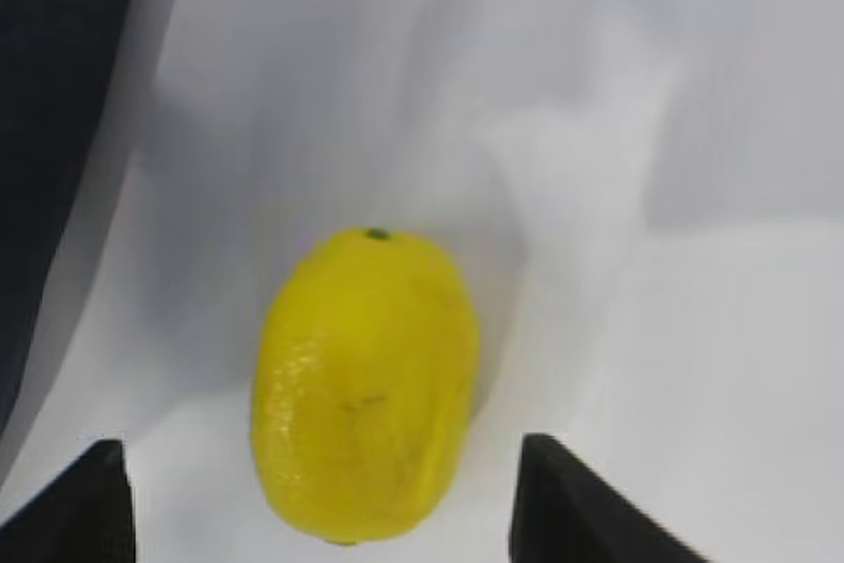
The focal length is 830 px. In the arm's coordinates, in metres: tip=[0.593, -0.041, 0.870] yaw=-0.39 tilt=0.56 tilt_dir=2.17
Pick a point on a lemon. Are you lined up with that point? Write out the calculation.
Lemon: at (363, 389)
Where the gripper would land: (443, 408)
Offset right in the image ≈ -0.014 m
Offset up in the image ≈ 0.005 m
Image right, in the arm's axes = (cos(yaw), sin(yaw)) = (cos(-0.39), sin(-0.39)) = (0.925, -0.380)
Image up, in the arm's axes = (-sin(yaw), cos(yaw)) = (0.380, 0.925)
Move = offset right × image right + offset up × image up = -0.014 × (0.925, -0.380) + 0.005 × (0.380, 0.925) = (-0.011, 0.010) m
New position = tip + move = (0.593, -0.041) + (-0.011, 0.010) = (0.582, -0.031) m
Distance to move = √((-0.011)² + 0.010²) = 0.015 m
Lined up (within 0.02 m)? 0.015 < 0.02, so yes
